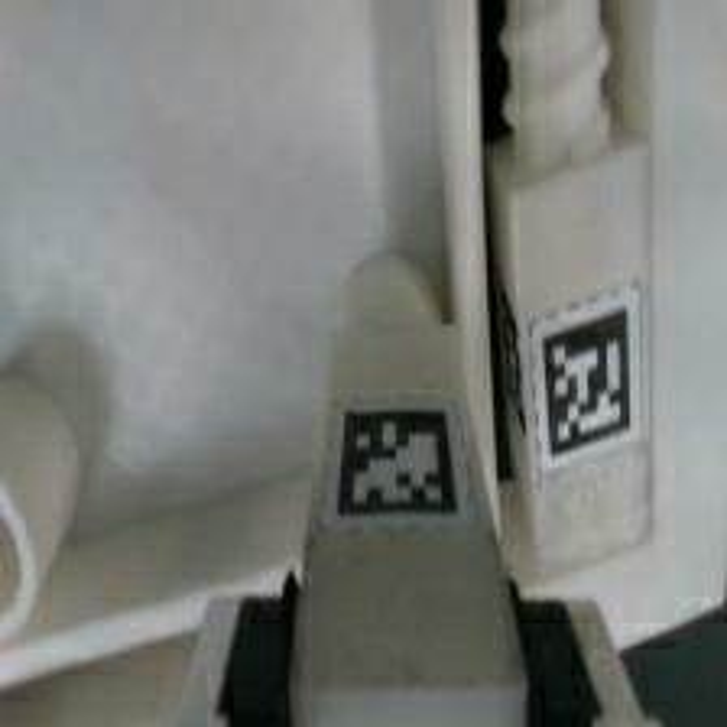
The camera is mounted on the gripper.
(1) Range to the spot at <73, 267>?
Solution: 144 mm
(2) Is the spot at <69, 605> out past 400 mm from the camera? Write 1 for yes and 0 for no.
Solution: 0
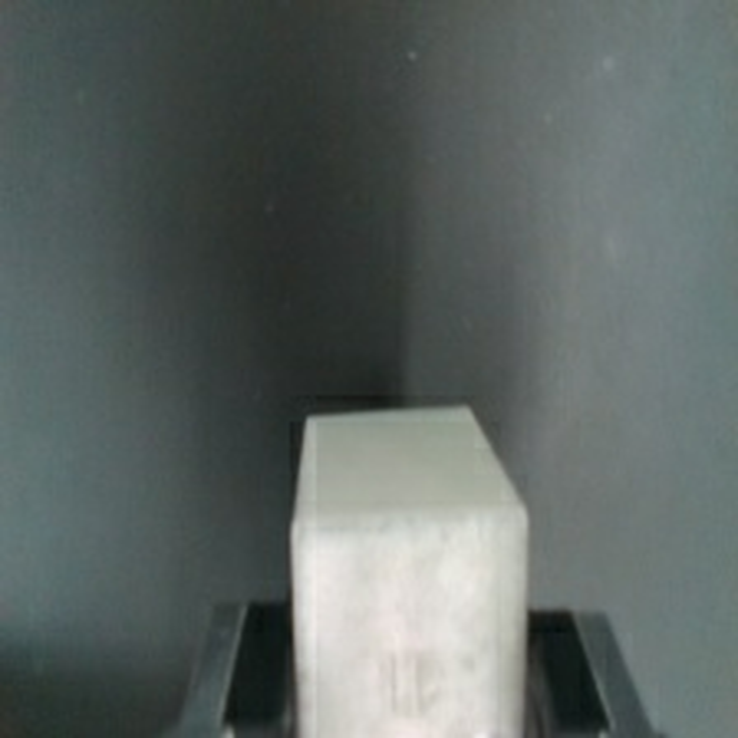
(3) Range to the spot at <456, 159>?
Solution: 112 mm
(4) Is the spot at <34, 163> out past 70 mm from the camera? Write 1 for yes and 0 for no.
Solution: 1
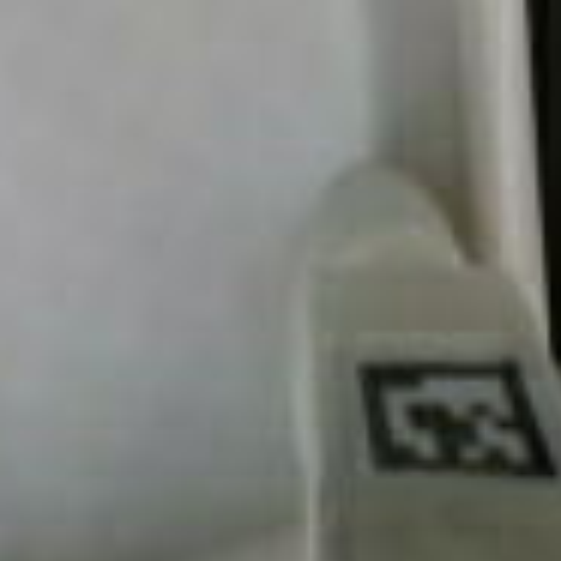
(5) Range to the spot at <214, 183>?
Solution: 173 mm
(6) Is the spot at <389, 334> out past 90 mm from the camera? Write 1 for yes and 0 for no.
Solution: 1
